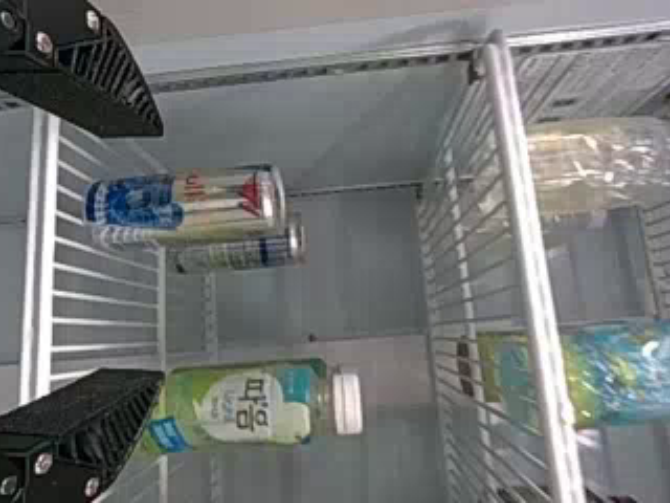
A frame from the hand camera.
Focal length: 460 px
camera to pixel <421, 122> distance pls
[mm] ~416 mm.
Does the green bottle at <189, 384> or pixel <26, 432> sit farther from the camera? The green bottle at <189, 384>.
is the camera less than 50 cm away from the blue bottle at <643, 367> Yes.
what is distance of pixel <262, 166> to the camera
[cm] ~31.5 cm.
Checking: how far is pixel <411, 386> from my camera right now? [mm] ~560 mm.
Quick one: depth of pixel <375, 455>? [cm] ~56.3 cm.
